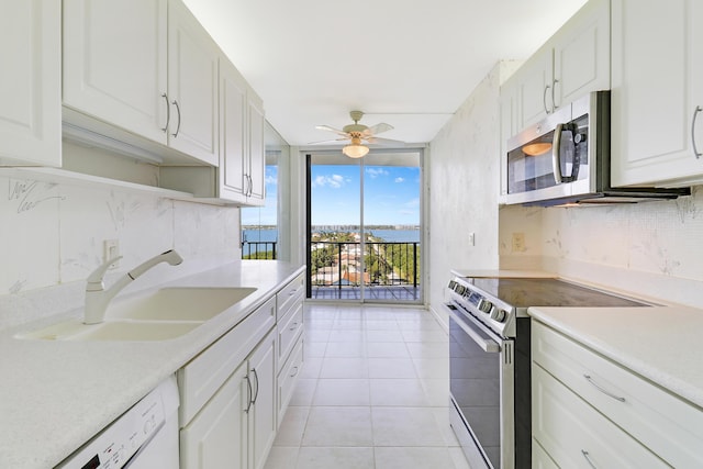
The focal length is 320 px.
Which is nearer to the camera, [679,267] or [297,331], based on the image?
[679,267]

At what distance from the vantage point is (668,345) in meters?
0.89

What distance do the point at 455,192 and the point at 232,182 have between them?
97.0 inches

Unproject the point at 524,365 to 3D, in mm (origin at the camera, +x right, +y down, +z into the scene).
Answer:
(698, 527, 1301)

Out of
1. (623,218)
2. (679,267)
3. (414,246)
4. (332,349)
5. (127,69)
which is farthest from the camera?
(414,246)

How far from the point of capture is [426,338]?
11.5ft

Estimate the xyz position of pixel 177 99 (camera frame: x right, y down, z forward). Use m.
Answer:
(-0.76, -0.59, 1.41)

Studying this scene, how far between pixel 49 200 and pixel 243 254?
2.12 metres

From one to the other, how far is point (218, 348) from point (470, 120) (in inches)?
116

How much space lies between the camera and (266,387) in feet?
5.12

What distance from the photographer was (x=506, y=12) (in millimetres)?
1894

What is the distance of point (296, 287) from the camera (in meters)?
2.28

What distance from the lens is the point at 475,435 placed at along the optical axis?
1.58 meters

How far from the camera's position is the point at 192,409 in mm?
891

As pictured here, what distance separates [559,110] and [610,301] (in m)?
0.92

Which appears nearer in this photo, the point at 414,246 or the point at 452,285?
the point at 452,285

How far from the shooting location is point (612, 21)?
1.31m

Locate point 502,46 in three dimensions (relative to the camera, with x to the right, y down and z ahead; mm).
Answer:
(1053, -1309, 2248)

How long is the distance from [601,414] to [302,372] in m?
2.20

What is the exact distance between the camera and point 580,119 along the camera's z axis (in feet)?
4.59

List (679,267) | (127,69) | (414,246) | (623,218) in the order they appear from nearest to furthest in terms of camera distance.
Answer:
(127,69), (679,267), (623,218), (414,246)

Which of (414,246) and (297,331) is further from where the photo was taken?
(414,246)

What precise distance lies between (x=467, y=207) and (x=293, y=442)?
2.44 meters
